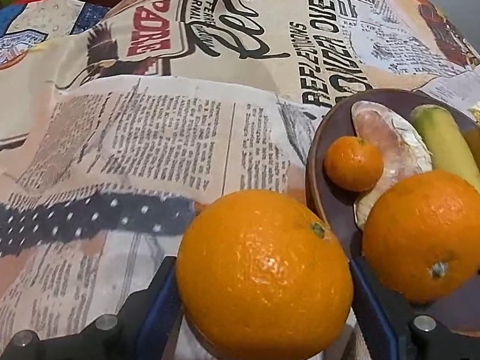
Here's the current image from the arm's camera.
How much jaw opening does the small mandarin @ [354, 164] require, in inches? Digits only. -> 1.3
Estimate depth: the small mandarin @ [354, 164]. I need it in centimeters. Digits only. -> 16.1
